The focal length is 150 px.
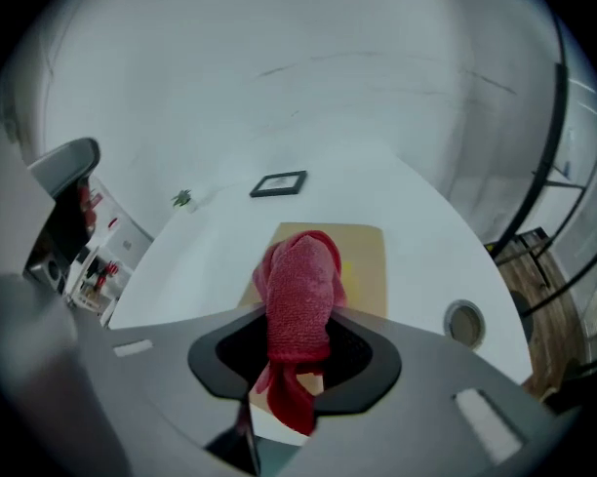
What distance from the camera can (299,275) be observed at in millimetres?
86

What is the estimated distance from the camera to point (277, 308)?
8.2 cm

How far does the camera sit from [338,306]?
9.6 centimetres

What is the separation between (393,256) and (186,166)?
0.709 metres

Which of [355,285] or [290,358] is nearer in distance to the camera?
[290,358]

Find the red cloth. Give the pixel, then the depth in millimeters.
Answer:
[299, 290], 82 millimeters

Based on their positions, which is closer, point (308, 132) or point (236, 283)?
point (236, 283)

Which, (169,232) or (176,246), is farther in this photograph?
(169,232)

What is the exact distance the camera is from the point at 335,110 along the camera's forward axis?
1.071ft

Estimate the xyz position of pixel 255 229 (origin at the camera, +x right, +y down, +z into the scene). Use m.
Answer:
(-0.094, -0.019, 0.311)

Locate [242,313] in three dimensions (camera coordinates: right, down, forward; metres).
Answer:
(-0.034, 0.046, 0.082)

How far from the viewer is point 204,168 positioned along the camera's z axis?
47.0cm

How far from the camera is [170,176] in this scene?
489 millimetres

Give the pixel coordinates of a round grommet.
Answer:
(463, 322)

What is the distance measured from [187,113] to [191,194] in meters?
0.337

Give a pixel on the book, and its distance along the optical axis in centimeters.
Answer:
(365,257), 15.7 centimeters

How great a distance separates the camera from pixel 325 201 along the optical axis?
1.040 ft

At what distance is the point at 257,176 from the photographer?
0.491 m

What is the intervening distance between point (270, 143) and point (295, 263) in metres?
0.456

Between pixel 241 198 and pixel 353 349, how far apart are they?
45.7cm
